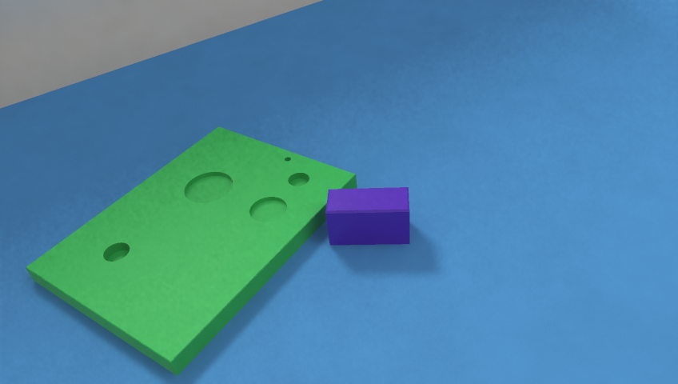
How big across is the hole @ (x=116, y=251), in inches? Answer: 0.8 inches
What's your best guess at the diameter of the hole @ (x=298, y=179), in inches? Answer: 0.7 inches
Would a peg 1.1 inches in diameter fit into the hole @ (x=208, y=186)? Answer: yes
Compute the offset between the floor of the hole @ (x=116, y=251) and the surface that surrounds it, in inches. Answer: 0.3 inches
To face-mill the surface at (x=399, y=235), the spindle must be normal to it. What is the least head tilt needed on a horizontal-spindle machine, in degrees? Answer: 0 degrees
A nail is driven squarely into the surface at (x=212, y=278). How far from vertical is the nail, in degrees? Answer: 0 degrees
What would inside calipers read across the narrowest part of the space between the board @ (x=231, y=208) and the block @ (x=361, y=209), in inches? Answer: 0.2 inches
